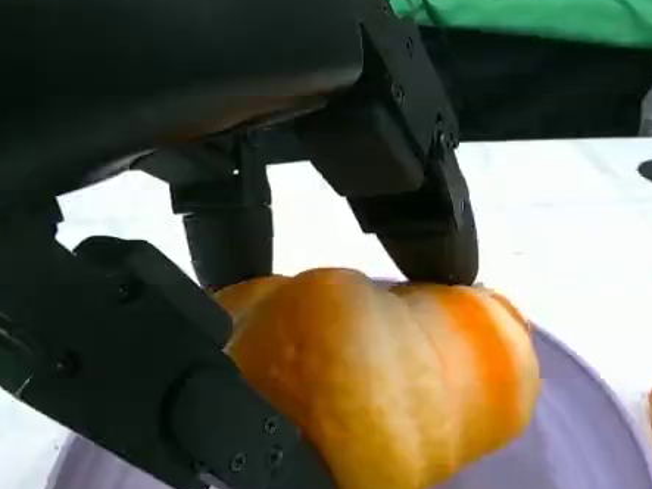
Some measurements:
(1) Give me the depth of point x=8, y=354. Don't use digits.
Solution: eighty-one millimetres
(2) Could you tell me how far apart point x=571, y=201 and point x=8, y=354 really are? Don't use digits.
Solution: three hundred eighty-five millimetres
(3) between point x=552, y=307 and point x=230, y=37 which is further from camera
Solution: point x=552, y=307
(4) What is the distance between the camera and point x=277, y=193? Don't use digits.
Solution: four hundred twenty-three millimetres
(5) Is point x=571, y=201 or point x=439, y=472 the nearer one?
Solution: point x=439, y=472
